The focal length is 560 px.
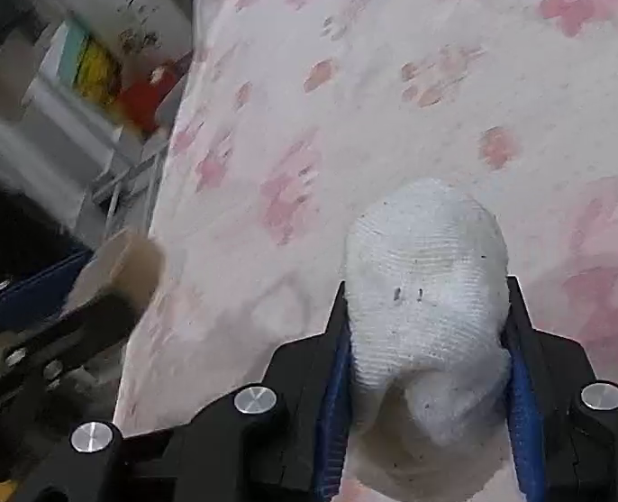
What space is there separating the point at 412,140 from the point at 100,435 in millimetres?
234

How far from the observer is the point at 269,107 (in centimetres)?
38.9

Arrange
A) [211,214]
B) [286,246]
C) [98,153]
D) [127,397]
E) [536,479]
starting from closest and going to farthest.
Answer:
[536,479] < [286,246] < [127,397] < [211,214] < [98,153]

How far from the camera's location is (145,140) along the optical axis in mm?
1659

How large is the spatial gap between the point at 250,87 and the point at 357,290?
1.163 feet

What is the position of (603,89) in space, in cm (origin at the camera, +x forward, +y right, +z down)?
(21.2, 12.9, -6.9)

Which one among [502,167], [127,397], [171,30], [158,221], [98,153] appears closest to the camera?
[502,167]

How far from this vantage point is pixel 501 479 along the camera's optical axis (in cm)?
16.2

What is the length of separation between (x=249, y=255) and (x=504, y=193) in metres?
0.15

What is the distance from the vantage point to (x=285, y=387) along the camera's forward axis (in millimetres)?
92

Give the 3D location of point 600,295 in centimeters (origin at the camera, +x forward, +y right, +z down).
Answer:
(17.2, 9.9, 1.8)

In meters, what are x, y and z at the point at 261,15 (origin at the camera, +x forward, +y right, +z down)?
(0.513, -0.053, -0.228)

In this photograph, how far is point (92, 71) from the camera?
1.57 meters

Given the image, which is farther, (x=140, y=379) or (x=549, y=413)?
(x=140, y=379)

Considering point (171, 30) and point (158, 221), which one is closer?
point (158, 221)

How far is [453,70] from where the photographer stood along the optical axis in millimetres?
288

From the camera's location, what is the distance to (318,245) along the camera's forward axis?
10.93 inches

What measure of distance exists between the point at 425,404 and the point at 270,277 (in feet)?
0.65

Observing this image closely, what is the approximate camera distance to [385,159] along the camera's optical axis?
0.28 meters

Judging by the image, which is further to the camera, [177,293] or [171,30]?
[171,30]

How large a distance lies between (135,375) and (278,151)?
16.7cm

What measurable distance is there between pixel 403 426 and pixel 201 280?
24.1cm

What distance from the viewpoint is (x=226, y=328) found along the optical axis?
286 millimetres
